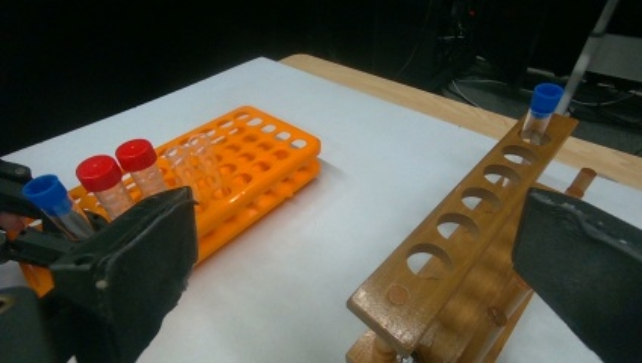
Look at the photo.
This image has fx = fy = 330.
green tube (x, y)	Not found
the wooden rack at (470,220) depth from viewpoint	18.8 centimeters
